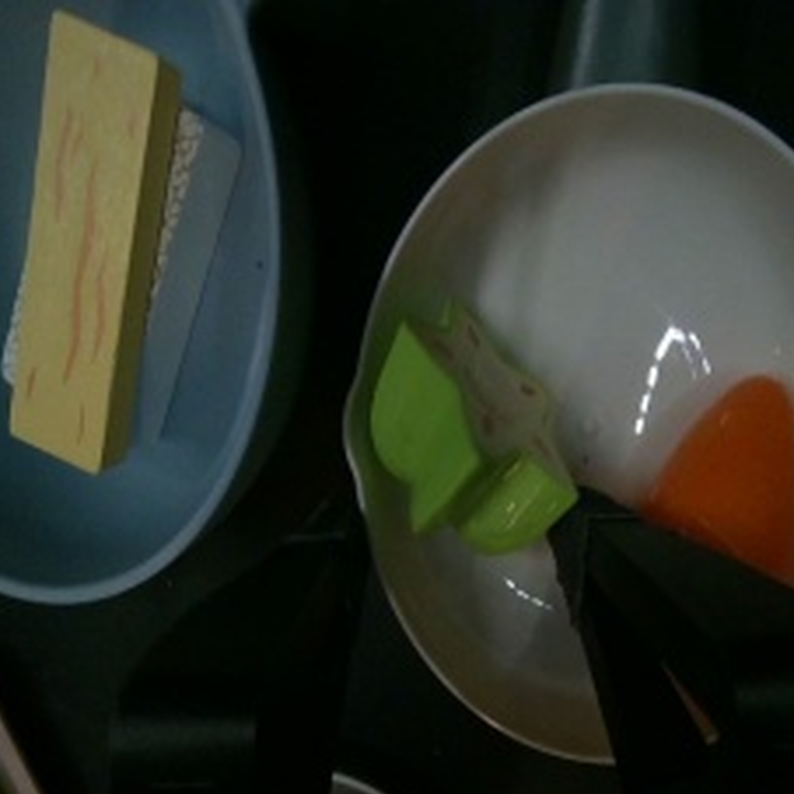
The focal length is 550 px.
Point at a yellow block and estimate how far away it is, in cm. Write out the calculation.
Position in the image: (110, 103)
Edge pixels: (28, 236), (154, 249)
Size in the image = √((154 - 28)² + (249 - 236)²) = 127 px
True size ≈ 2.8 cm
Distance from the camera = focal length × true size / size in the image = 550 × 2.8 / 127 = 12.1 cm
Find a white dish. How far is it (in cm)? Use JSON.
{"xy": [641, 253], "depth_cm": 14.1}
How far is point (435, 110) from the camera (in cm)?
15.0
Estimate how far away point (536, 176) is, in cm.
13.7
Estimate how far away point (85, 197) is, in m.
0.12
